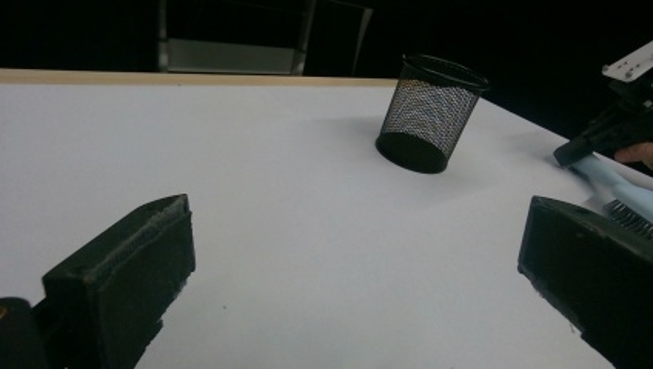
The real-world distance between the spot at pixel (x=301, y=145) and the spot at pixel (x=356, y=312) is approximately 19.0 centimeters.
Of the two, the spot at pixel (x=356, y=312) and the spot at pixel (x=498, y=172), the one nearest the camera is the spot at pixel (x=356, y=312).
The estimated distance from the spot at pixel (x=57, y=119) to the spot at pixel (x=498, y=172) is 45.0 centimeters.
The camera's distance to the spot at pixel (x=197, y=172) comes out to 26.1 centimeters.
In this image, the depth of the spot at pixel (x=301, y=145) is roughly 33.6 centimeters.
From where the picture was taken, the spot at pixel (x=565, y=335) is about 21.3 centimeters away.
